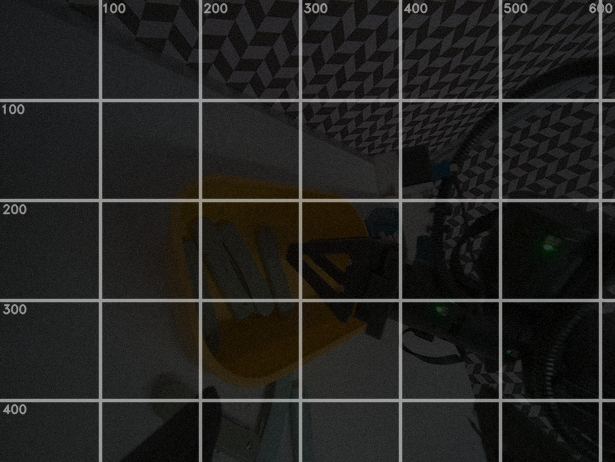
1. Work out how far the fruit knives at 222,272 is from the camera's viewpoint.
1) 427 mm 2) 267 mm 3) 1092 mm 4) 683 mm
2
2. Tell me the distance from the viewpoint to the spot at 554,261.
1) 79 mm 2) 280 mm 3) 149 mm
3
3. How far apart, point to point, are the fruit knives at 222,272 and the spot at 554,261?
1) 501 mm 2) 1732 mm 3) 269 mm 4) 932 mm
3
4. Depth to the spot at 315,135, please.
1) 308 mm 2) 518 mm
2
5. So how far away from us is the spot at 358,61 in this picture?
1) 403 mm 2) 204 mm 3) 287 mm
1
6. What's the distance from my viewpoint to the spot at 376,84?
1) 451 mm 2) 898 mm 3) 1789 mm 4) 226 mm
1
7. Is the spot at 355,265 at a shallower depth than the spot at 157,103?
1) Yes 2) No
1
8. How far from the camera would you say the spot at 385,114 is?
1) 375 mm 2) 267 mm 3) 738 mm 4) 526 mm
4
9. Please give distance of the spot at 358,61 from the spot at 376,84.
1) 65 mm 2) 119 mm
1
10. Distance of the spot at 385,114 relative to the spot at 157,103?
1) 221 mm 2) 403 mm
2
